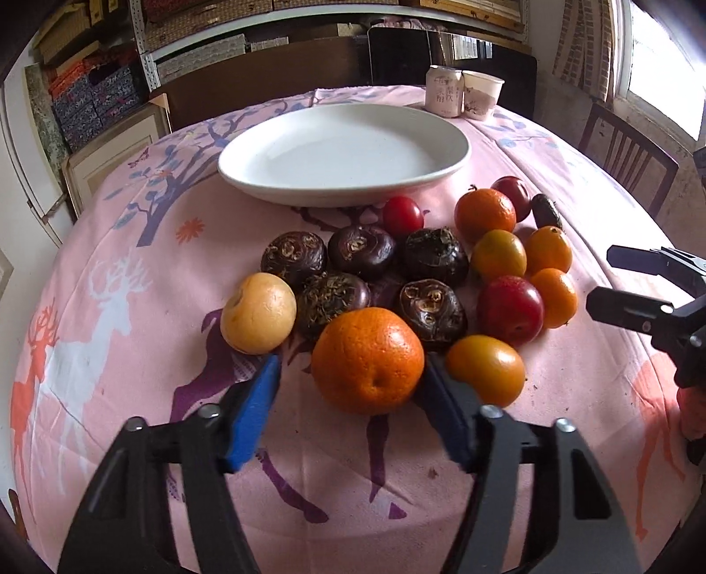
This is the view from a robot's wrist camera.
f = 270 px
If a vertical crop line were drawn between the paper cup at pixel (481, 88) and the pale yellow fruit at pixel (258, 317), which side, right or left, should you keep to retain the paper cup? right
To wedge a folded napkin into the gap between the pale yellow fruit at pixel (258, 317) and the paper cup, which side of the paper cup should it go against, from the camera's view: left or right? left
If the paper cup and the pale yellow fruit at pixel (258, 317) were slid sideways until both sat on one line of sight from the camera, which would be hidden behind the other, the pale yellow fruit at pixel (258, 317) or the paper cup? the paper cup
Suppose a depth sensor's output is colored so far things are bright and near things are dark. Which of the paper cup or the pale yellow fruit at pixel (258, 317) shows up brighter? the paper cup
